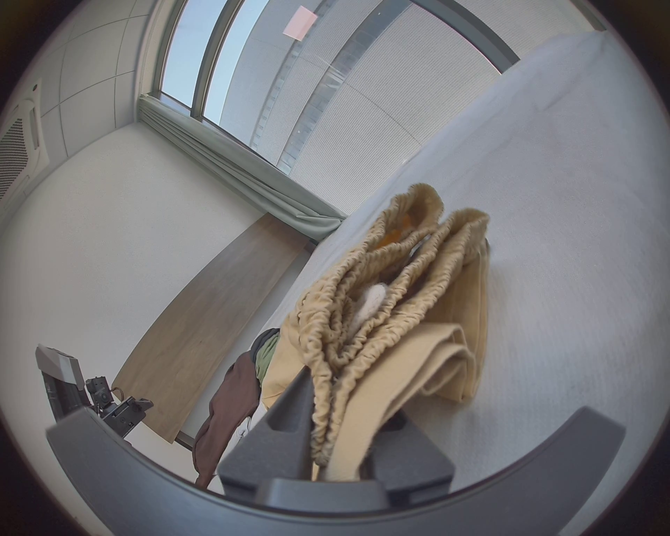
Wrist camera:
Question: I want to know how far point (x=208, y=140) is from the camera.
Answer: Roughly 0.958 meters

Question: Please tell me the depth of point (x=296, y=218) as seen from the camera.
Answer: Roughly 1.157 meters

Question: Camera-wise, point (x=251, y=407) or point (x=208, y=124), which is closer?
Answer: Point (x=251, y=407)

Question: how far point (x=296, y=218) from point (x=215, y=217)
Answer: Roughly 0.561 meters

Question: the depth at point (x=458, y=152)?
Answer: Roughly 0.285 meters

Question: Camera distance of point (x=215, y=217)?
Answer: Roughly 1.073 meters

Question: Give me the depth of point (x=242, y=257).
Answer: Roughly 1.028 meters

